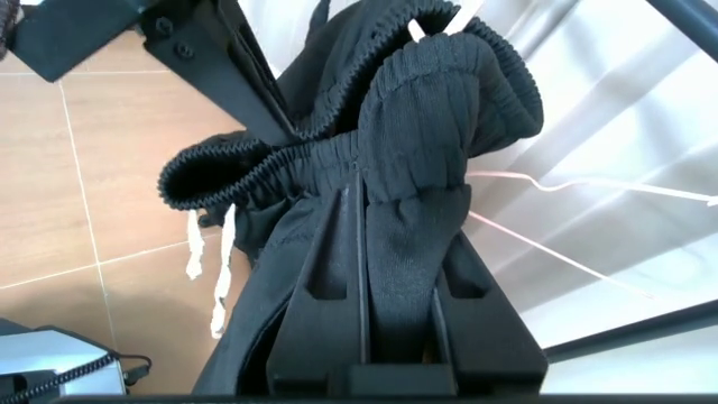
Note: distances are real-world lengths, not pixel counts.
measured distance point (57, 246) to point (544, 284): 1293 mm
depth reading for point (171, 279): 1104 mm
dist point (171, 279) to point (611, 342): 1106 mm
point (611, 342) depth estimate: 448 mm
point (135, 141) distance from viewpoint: 1280 mm
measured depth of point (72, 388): 766 mm
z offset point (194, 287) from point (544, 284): 339 mm
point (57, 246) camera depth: 1031 mm
